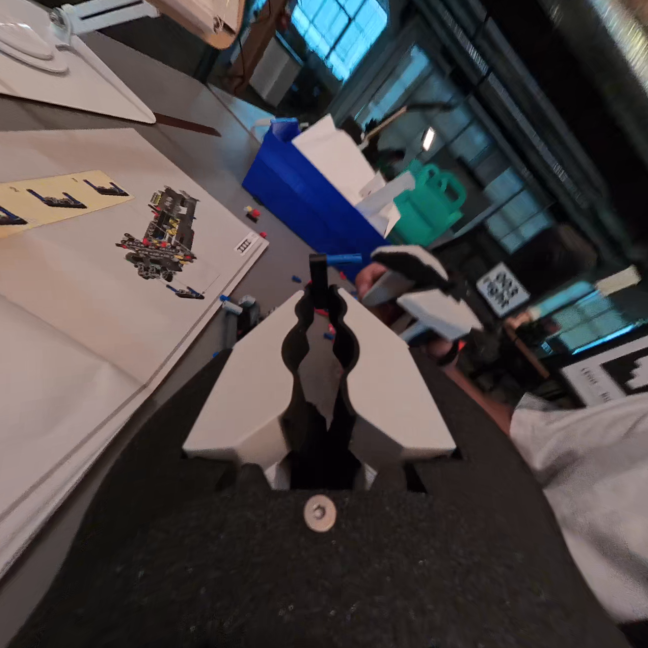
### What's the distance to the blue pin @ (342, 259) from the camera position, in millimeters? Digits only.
131

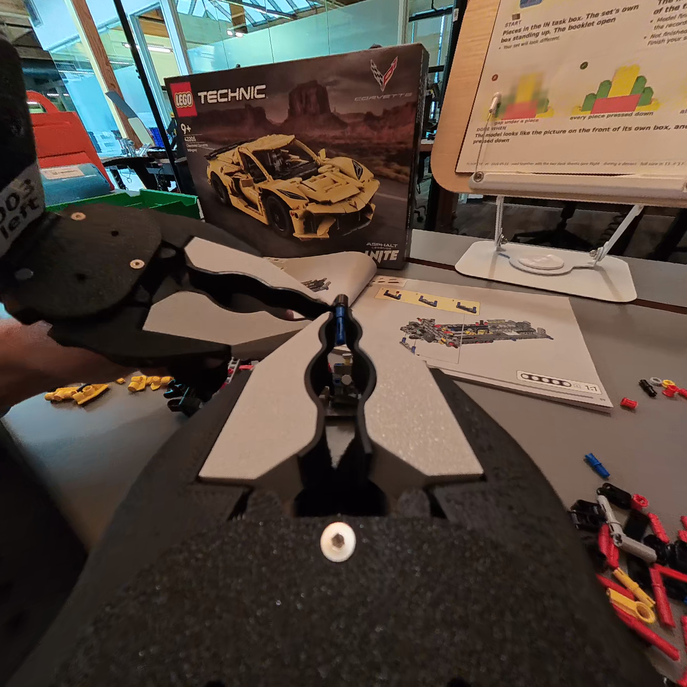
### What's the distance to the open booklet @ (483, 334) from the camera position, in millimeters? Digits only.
322

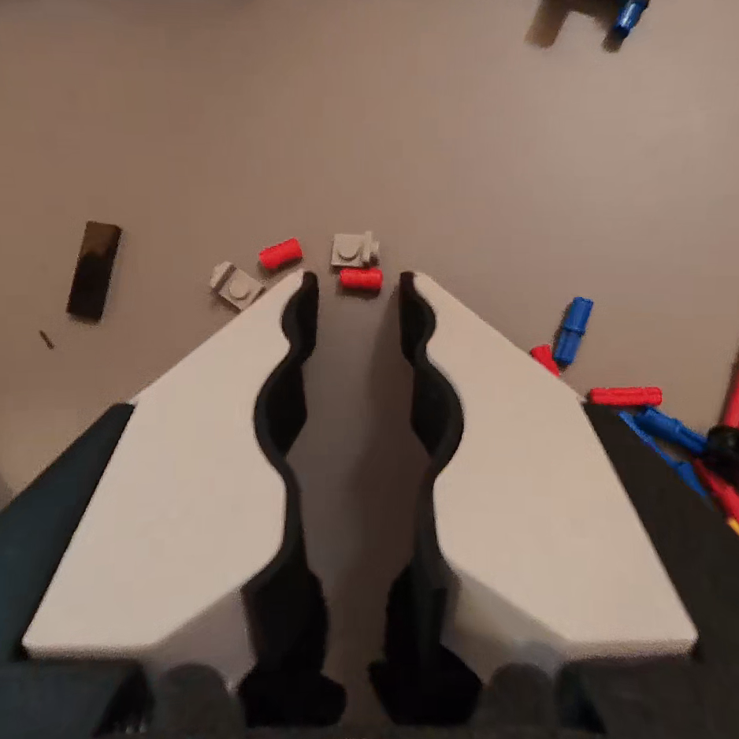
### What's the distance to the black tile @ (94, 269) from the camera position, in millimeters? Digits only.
158

